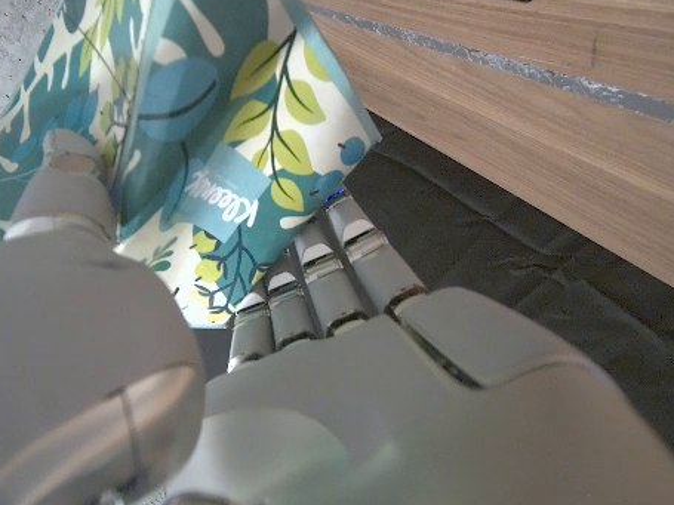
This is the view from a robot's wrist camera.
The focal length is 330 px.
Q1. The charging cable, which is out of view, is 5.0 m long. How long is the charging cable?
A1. The charging cable is 5.0 m long.

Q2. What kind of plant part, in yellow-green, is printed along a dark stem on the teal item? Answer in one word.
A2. Leaves

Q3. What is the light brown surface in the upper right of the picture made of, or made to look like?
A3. Wood

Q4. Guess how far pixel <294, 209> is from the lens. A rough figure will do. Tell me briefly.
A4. The camera is 105 mm from pixel <294, 209>.

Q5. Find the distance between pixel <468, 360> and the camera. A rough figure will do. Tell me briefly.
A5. Somewhere near 65 mm.

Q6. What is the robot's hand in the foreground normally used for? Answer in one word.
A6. Grasping

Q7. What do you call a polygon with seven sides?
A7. A heptagon

